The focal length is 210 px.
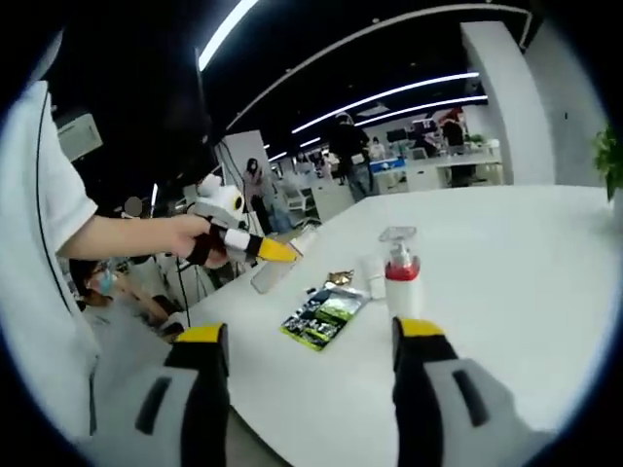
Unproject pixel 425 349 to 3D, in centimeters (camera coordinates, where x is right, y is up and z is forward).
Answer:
(4.9, -4.9, 6.5)

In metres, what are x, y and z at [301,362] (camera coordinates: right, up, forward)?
(-0.013, -0.197, 0.263)

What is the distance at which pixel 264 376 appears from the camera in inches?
9.78

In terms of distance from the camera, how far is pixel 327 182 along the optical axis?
3.187 meters

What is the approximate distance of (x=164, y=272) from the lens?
5.262 feet

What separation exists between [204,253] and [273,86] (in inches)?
140.25

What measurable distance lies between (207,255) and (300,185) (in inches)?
130.17

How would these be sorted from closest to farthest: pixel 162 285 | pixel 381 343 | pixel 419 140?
pixel 381 343, pixel 162 285, pixel 419 140

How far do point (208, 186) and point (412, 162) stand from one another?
3.042m

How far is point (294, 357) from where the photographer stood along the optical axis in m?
0.276

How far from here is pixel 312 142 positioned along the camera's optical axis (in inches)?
200.25

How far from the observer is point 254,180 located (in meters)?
3.764

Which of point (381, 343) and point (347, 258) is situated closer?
point (381, 343)

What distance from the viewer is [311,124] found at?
4.844 m

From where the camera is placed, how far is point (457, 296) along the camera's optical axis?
0.269 meters

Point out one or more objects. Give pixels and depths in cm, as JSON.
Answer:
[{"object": "green sachet", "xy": [326, 316], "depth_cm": 34.8}, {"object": "pump bottle", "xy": [401, 277], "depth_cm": 19.7}]

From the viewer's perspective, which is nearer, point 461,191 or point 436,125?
point 461,191

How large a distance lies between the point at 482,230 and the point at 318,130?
5.300 metres
